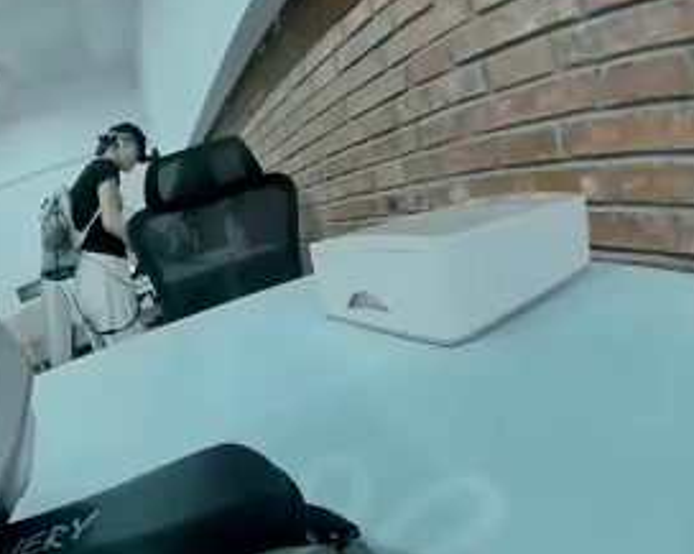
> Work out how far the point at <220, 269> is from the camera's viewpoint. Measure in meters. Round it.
1.12 meters.
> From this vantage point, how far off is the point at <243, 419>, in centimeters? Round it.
That's 25 centimeters.
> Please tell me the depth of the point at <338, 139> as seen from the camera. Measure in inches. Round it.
40 inches.
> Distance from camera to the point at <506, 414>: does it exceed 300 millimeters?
no
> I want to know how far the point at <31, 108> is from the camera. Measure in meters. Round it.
The camera is 3.42 meters from the point at <31, 108>.
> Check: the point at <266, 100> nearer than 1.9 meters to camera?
yes
